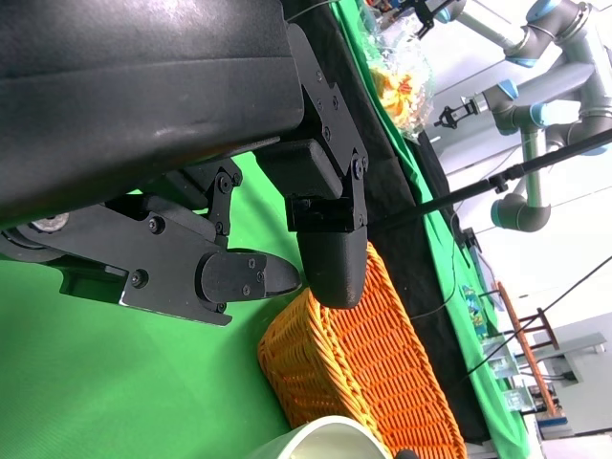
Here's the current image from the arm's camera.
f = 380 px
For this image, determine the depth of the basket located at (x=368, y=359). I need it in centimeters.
43.0

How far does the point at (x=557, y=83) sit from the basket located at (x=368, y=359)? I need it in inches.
51.4

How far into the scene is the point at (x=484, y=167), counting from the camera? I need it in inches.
61.2

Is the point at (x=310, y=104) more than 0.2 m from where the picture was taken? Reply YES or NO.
NO

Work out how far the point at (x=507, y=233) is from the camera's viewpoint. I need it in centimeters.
162.8

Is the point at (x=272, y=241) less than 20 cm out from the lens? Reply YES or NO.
NO

